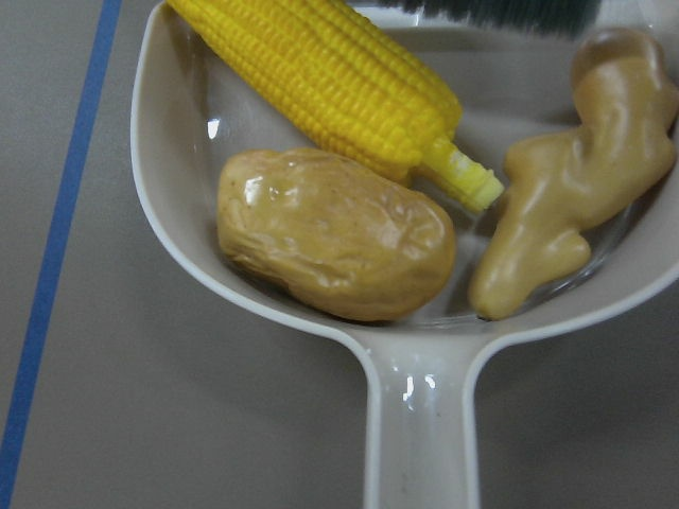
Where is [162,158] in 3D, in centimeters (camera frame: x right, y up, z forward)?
(-7.6, 4.3, 21.2)

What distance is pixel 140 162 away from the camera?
0.199 m

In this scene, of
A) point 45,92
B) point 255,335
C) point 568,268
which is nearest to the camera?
point 568,268

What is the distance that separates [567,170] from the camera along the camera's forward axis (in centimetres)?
19.5

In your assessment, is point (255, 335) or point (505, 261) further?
point (255, 335)

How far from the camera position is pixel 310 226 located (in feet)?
0.589

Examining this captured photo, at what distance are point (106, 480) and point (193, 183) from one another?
0.437 feet

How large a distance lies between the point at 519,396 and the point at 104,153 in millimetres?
220

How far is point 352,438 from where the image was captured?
8.03 inches

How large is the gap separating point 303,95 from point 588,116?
4.64 inches

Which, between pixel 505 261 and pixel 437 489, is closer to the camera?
pixel 437 489

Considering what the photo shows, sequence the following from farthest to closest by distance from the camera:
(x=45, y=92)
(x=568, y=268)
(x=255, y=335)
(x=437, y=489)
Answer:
(x=45, y=92) → (x=255, y=335) → (x=568, y=268) → (x=437, y=489)

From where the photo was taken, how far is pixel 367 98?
0.198m

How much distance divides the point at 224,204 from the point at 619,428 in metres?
0.179

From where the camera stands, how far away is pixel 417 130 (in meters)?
0.195

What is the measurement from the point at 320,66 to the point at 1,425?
0.210m

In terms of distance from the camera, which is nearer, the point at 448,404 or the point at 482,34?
the point at 448,404

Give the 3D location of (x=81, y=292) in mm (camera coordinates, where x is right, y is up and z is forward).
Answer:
(-119, -16, 227)

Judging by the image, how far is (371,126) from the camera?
19.6 centimetres

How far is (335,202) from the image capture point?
181mm

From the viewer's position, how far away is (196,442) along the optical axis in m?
0.209

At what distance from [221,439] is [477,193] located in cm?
14.8

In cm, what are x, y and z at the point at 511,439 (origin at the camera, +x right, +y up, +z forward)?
(6.9, -7.3, 19.8)
